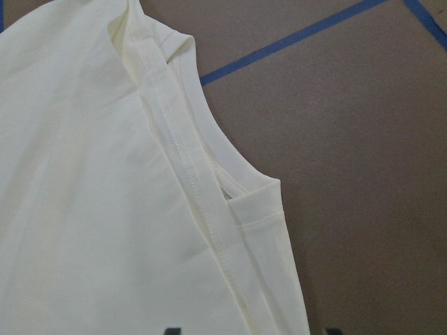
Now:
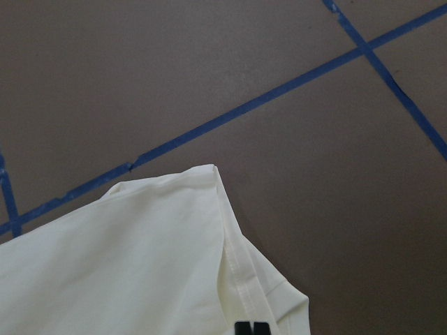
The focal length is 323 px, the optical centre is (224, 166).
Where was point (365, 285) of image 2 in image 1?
[378, 274]
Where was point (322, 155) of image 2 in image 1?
[335, 110]
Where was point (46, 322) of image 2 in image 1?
[8, 278]
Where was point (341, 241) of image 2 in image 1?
[351, 214]
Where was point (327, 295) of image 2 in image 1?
[324, 281]
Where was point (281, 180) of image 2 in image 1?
[282, 139]
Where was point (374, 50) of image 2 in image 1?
out of view
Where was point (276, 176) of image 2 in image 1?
[275, 134]
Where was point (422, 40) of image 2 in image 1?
out of view
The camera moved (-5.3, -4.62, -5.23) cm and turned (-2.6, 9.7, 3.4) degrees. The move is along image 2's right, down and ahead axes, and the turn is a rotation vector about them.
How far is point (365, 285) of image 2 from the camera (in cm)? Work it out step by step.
Same point in image 1: (378, 274)
Lens distortion: small
Without the rotation = (378, 274) rotated by (2.6, -9.7, -3.4) degrees = (319, 245)
Shift in x = 319 - 365 = -46 px
Pixels from centre = 319 - 224 = 95 px
Depth = (focal length * move right - pixels from centre * move ahead) / shift = (323 * (-5.3) - 95 * (-5.23)) / (-46) = (-1711.9 - (-496.85)) / (-46) = -1215.05 / (-46) = 26.4 cm
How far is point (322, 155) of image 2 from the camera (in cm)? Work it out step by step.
Same point in image 1: (335, 110)
Lens distortion: small
Without the rotation = (335, 110) rotated by (2.6, -9.7, -3.4) degrees = (274, 93)
Shift in y = 93 - 155 = -62 px
Pixels from centre = 93 - 166 = -73 px
Depth = (focal length * move down - pixels from centre * move ahead) / shift = (323 * (-4.62) - (-73) * (-5.23)) / (-62) = (-1492.26 - 381.79) / (-62) = -1874.05 / (-62) = 30.2 cm
